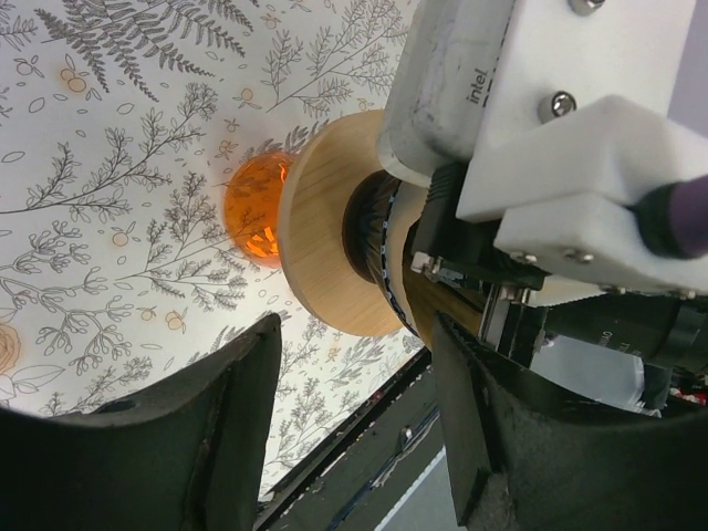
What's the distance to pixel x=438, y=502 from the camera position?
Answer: 54.1 centimeters
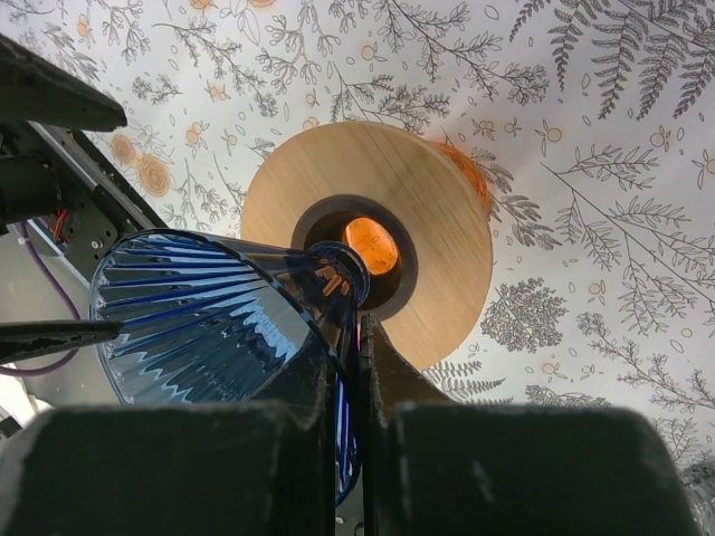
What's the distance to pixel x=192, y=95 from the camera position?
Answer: 36.4 centimeters
